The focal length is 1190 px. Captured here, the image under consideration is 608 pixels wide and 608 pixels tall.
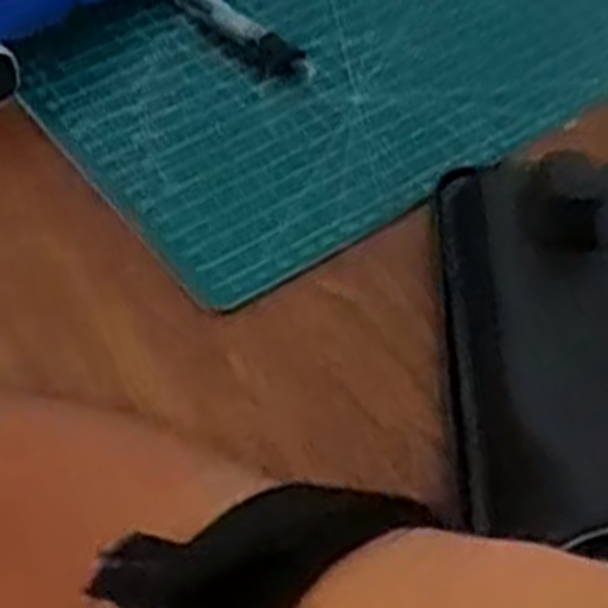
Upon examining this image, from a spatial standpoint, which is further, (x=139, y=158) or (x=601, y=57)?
(x=601, y=57)

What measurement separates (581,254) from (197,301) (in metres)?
0.13

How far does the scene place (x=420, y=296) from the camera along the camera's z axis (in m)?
0.42

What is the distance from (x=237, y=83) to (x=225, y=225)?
0.08m

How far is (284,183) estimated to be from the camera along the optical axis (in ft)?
1.48

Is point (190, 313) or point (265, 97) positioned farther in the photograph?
point (265, 97)

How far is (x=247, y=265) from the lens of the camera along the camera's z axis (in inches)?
16.87

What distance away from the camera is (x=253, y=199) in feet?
1.47

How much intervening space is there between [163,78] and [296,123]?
0.06m

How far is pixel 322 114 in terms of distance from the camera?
0.47m

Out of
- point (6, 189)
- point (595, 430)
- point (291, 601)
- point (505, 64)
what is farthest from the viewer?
point (505, 64)

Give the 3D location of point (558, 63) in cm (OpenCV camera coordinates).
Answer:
(11.0, -10.4, 50.7)

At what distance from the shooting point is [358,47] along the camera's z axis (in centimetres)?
49.9

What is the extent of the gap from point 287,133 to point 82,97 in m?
0.09

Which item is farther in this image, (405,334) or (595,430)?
(405,334)

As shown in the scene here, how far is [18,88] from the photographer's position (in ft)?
1.53

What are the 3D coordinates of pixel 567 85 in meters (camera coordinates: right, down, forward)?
(0.111, -0.092, 0.499)

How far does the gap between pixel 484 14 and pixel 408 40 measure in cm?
3.9

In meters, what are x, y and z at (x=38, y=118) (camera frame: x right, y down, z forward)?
(-0.107, -0.075, 0.470)

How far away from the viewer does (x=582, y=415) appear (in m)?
0.34

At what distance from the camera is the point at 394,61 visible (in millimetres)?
499

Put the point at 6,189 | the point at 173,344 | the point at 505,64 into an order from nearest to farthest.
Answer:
the point at 173,344 → the point at 6,189 → the point at 505,64

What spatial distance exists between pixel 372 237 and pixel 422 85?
0.09 meters
